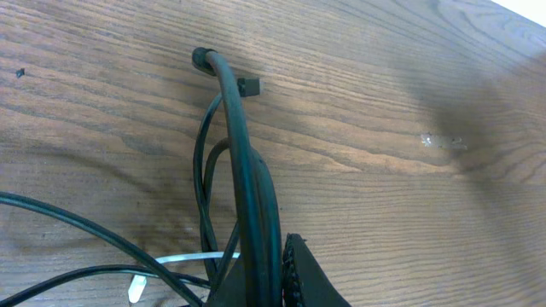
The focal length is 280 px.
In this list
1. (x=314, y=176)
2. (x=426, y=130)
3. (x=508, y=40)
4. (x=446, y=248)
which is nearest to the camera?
(x=314, y=176)

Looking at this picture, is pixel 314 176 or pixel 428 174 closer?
pixel 314 176

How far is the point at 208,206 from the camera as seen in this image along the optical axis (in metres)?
0.204

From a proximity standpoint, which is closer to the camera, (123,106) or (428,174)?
(123,106)

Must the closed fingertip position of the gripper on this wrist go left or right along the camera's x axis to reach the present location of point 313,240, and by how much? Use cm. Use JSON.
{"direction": "right", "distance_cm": 3.3}

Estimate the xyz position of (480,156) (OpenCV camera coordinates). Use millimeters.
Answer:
(271, 4, 362)

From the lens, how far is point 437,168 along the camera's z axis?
0.320 m

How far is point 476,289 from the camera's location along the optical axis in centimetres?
29.3

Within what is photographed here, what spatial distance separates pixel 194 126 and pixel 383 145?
19.5cm

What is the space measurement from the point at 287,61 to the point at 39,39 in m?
0.194

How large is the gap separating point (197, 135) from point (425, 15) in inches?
15.27

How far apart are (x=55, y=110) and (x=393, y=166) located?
0.296 m

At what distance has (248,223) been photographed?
7.2 centimetres

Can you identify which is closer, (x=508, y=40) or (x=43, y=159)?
(x=43, y=159)

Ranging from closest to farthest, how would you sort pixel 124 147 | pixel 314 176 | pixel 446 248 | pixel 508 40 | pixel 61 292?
pixel 61 292 → pixel 124 147 → pixel 314 176 → pixel 446 248 → pixel 508 40

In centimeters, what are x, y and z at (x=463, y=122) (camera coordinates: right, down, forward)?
(25.2, -4.2, 36.8)

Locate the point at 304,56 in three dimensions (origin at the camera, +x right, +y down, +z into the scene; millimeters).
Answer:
(30, -100, 285)

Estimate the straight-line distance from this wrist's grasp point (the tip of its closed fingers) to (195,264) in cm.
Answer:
11.8

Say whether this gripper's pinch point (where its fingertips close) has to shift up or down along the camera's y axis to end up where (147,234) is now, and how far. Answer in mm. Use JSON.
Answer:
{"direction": "down", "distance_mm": 21}

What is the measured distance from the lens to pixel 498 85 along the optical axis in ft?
1.431

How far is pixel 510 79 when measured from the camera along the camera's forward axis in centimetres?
45.8

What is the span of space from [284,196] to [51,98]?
7.09 inches

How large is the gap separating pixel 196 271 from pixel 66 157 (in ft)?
0.374

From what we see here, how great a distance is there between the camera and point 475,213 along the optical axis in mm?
326

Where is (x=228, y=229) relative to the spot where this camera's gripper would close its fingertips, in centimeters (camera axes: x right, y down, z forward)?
(-3.4, 2.3, 11.1)

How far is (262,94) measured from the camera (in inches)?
9.91

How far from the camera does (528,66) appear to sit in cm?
50.0
